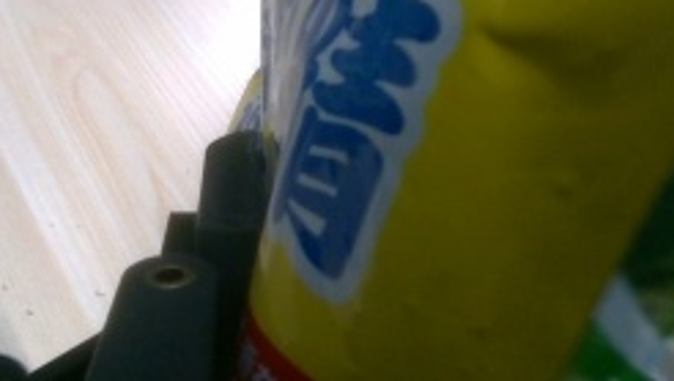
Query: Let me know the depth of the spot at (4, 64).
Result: about 24.6 cm
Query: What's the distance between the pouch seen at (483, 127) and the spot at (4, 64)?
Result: about 25.9 cm
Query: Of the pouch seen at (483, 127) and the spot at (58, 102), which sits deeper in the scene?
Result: the spot at (58, 102)
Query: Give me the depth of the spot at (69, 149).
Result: about 24.1 cm
